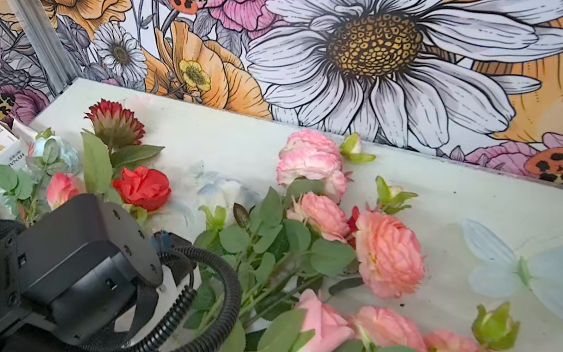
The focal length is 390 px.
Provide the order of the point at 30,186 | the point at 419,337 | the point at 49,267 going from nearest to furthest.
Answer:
the point at 49,267 < the point at 419,337 < the point at 30,186

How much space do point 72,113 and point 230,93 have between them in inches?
12.30

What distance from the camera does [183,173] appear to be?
22.04 inches

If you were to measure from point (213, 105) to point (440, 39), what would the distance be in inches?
13.81

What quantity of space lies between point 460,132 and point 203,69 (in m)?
0.37

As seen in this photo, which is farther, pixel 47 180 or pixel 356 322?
pixel 47 180

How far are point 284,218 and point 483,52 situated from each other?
0.26 meters

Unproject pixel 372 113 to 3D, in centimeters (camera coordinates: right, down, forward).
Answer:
(11.5, -7.9, 56.8)

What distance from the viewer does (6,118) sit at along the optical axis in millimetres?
660

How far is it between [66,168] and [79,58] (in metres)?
0.33

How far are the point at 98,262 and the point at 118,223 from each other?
30mm

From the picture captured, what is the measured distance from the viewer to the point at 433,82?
1.650 ft

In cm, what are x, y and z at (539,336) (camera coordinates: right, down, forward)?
(21.9, 13.2, 41.1)

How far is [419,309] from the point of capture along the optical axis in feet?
1.40

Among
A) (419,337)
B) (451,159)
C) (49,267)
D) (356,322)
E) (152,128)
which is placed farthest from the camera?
(152,128)

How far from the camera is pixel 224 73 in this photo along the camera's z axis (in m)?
0.61

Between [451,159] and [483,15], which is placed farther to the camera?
[451,159]

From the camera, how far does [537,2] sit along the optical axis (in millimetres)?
413

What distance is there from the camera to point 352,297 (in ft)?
1.43

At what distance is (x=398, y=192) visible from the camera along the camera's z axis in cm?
46.2

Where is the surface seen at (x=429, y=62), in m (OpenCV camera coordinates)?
(0.159, -0.121, 0.488)

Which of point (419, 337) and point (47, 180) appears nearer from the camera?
point (419, 337)

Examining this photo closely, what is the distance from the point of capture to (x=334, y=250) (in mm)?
405
